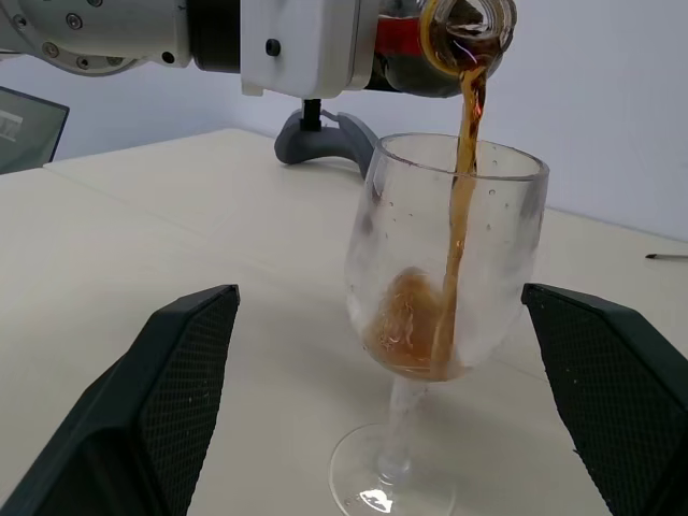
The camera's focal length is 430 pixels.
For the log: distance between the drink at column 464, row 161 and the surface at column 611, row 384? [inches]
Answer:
About 3.9 in
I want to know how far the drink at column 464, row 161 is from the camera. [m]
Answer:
About 0.153 m
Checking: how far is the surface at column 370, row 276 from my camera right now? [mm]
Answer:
About 164 mm
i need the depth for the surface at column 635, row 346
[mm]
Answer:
About 68 mm
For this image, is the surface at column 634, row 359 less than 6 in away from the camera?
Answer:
Yes
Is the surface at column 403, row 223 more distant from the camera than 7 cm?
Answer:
Yes
